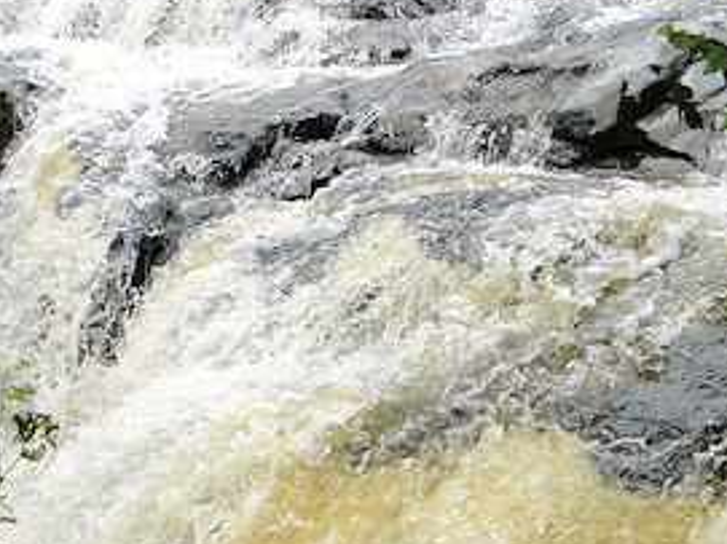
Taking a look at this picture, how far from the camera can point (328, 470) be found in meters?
4.90

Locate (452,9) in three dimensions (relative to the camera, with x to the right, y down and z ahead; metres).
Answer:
(0.69, -2.06, 10.17)

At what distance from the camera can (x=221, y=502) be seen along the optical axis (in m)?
5.00

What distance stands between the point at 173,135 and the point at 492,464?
405 centimetres

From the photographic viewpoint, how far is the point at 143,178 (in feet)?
25.2

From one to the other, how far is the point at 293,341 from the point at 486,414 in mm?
1308

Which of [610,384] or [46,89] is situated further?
[46,89]

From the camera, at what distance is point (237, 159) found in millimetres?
7699

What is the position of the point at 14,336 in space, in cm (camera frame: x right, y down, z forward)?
(-206, 38, 755)

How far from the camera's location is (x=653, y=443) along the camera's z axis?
4.54 metres

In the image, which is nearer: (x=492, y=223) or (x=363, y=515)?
(x=363, y=515)

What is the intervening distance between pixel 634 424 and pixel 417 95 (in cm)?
359

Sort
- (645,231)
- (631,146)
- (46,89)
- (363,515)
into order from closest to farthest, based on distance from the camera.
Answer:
(363,515), (645,231), (631,146), (46,89)

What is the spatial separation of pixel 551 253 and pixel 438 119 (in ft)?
6.47

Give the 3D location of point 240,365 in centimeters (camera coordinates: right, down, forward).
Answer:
(-58, 44, 599)

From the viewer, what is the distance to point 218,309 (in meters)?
6.43

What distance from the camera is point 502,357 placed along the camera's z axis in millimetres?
5231

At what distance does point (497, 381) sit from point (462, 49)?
14.1ft

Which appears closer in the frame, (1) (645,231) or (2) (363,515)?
(2) (363,515)

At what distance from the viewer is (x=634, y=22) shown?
8.10 m

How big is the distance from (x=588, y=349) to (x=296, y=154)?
9.78 ft

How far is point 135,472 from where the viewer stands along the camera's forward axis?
5430 mm

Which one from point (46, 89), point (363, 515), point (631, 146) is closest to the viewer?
point (363, 515)
